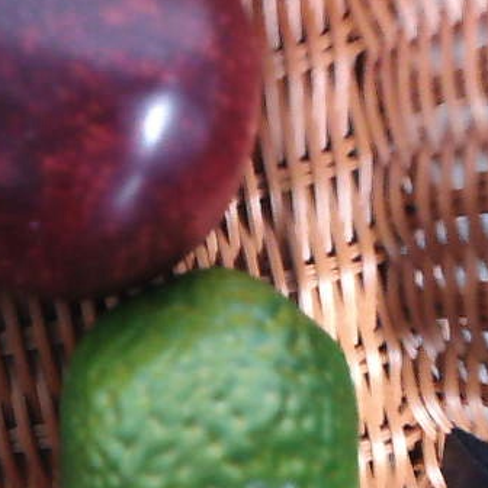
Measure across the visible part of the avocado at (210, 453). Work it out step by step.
Actual span ≈ 4.9 cm
Edges: (60, 453), (358, 453)
Span in the image = 358 − 60 = 298 px
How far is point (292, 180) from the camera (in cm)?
15.1
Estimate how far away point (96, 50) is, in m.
0.09
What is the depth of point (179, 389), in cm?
9.8
